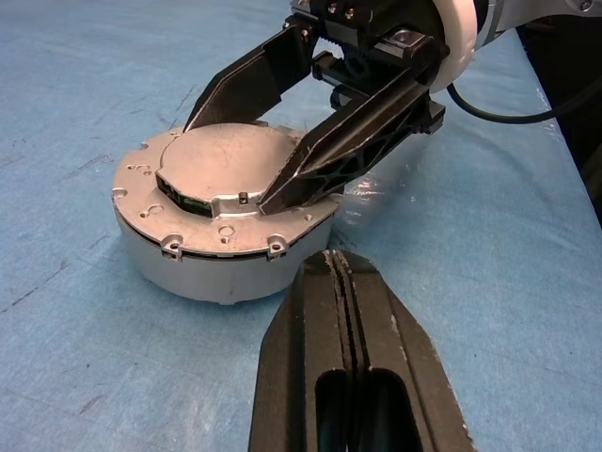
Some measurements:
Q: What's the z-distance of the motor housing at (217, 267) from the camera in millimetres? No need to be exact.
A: 129
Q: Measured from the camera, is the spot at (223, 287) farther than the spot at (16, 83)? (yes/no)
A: No.
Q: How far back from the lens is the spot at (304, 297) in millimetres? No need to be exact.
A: 73
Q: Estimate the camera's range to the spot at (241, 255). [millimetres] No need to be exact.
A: 128
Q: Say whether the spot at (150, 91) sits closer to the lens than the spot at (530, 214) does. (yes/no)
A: No.
